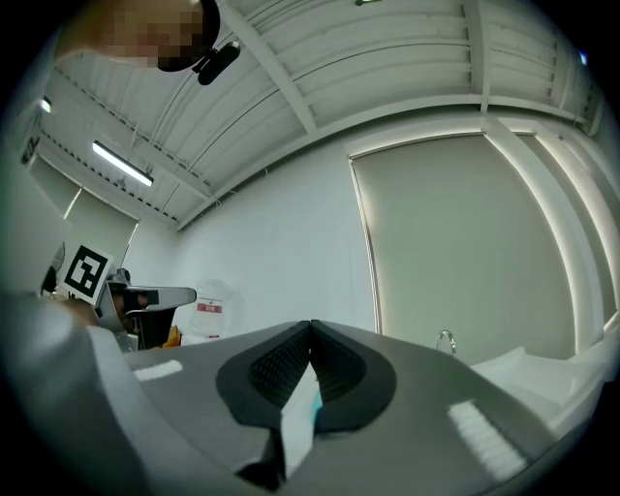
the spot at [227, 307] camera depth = 1082 mm
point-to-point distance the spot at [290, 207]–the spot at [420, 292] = 1122 mm
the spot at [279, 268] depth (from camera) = 1009 mm
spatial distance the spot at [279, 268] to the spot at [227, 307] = 601 mm
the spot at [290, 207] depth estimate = 1222 mm
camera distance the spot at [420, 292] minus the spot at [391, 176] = -360 mm
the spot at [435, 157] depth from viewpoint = 905 mm
